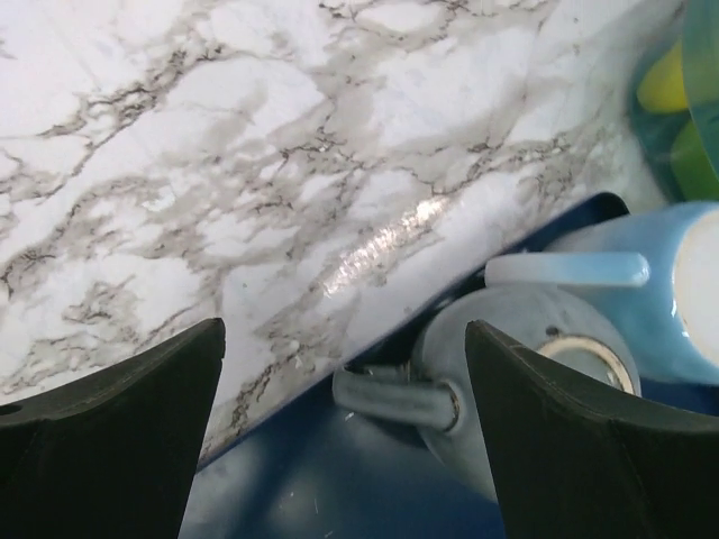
Query: In terms of the image's left and right, which way does the light blue mug go to reach the blue tray at (x=320, y=472)?
Result: left
Query: what move in the camera's directions, left/right, up/down and forward/back, gets the blue tray at (x=320, y=472) to where the handle at (x=610, y=270) is? Report lengths in mm. A rough figure will do. Use signs: + is right and down and forward.
Result: [130, -104, -36]
Query: Moving the blue tray at (x=320, y=472) toward the light blue mug: up or down, as seen in the picture?
Result: up
